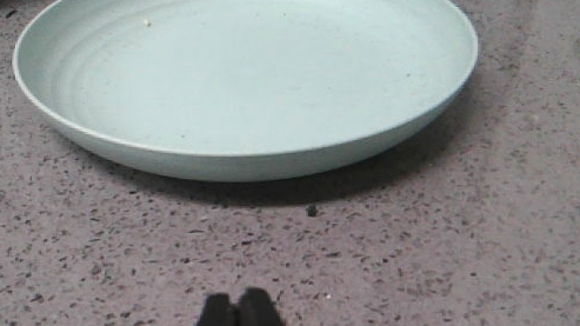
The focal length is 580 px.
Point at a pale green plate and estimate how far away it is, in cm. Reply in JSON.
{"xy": [242, 67], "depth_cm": 28.3}
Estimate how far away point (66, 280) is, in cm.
18.1
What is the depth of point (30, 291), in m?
0.178
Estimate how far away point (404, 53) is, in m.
0.284
